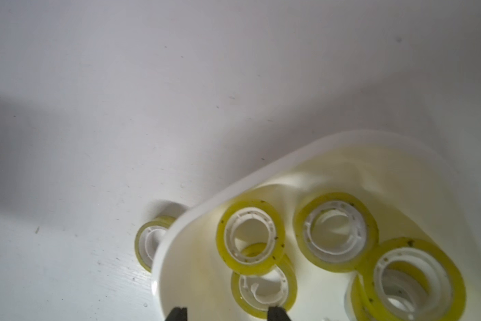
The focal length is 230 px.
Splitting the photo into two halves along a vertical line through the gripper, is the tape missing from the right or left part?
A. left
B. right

A

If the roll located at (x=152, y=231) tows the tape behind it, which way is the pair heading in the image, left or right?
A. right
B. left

B

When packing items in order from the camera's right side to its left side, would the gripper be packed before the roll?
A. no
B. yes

B

